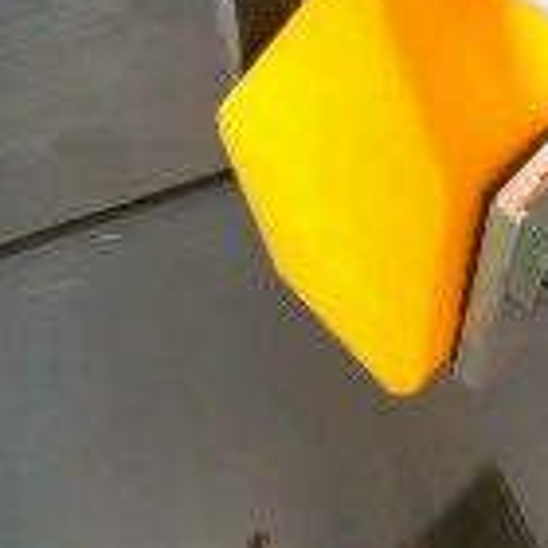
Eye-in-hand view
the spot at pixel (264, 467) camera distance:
287 millimeters
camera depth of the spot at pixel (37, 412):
308 millimeters
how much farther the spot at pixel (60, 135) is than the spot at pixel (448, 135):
259 millimeters
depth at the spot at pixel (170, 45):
372 millimeters
